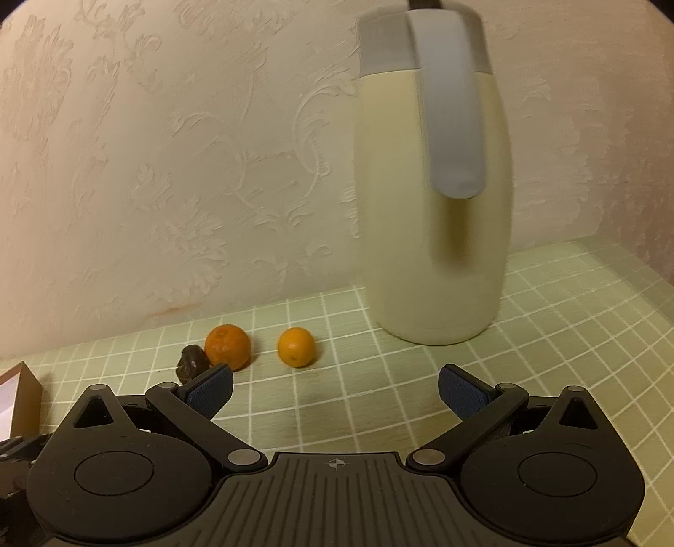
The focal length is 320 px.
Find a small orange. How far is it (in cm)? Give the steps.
Position in the image: (296, 347)
Edge pixels: (294, 327), (299, 367)
Size in pixels = √((299 − 294)² + (367 − 327)²) = 40 px
Physical size ≈ 3.4 cm
Distance = focal length × physical size / size in pixels = 320 × 3.4 / 40 = 27.2 cm
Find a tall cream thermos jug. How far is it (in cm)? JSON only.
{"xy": [434, 202], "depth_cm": 18.9}
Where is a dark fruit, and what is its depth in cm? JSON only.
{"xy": [192, 364], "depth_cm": 24.5}
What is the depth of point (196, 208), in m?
0.302
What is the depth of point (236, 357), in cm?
26.0
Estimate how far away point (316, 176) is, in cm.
30.8
